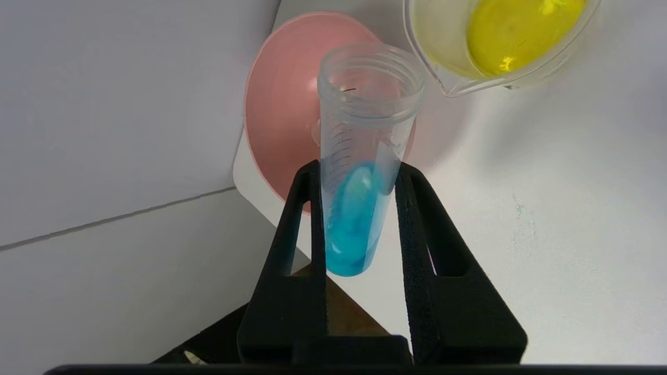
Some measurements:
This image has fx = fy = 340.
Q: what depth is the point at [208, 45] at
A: 30.8 centimetres
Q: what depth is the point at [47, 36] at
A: 21.7 centimetres
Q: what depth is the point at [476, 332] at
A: 6.6 centimetres
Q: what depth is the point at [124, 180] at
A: 32.3 centimetres
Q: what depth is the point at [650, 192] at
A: 21.0 centimetres
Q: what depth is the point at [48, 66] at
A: 22.7 centimetres
